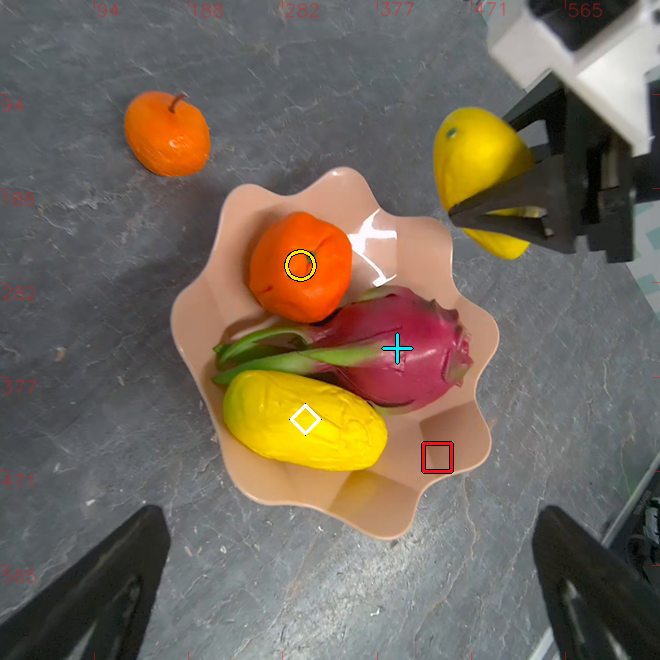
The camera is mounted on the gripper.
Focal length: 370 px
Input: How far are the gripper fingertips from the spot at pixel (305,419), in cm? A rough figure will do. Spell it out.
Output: Thirteen centimetres
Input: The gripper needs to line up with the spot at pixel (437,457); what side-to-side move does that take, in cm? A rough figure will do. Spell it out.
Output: Seven centimetres right
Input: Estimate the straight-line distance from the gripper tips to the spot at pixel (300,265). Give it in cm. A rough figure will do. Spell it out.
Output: Seventeen centimetres
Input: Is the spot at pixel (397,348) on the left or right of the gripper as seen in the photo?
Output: Right
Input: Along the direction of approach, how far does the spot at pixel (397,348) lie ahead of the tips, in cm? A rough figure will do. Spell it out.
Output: Fifteen centimetres
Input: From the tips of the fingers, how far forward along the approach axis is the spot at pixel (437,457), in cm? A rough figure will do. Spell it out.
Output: Fifteen centimetres
